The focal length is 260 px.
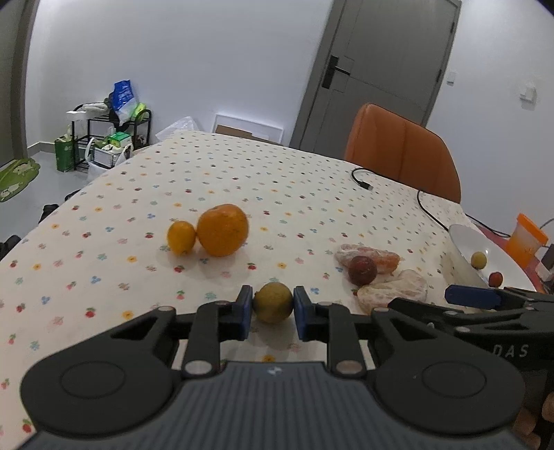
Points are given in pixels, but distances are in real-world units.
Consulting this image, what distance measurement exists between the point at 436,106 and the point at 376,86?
46.2 centimetres

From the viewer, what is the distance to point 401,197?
45.5 cm

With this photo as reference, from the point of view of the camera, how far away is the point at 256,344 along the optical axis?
145mm

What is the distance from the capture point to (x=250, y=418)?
4.2 cm

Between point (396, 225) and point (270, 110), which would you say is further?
point (270, 110)

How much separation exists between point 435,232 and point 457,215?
22.0 centimetres

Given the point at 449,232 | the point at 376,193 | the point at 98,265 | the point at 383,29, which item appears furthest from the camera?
the point at 383,29

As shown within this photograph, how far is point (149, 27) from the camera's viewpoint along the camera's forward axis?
117.6cm

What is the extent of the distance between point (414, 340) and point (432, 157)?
0.788 meters

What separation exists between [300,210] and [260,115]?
1462mm

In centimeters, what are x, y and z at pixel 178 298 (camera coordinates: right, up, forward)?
(-6.4, -4.4, 15.7)

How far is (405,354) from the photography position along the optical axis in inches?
2.37

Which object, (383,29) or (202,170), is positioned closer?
(202,170)

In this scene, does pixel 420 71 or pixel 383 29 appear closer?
pixel 383 29

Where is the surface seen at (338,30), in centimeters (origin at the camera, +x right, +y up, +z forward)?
(39.1, 124.8, 121.7)

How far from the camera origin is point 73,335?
107mm

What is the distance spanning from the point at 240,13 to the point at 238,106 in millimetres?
658

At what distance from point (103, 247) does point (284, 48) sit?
1.629 meters

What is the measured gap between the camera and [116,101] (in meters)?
1.268

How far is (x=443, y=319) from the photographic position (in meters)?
0.112

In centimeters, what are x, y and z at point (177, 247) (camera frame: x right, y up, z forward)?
(-7.3, -1.2, 18.1)

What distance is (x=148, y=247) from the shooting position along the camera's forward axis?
186 millimetres

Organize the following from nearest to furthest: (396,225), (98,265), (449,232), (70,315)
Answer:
1. (70,315)
2. (98,265)
3. (449,232)
4. (396,225)
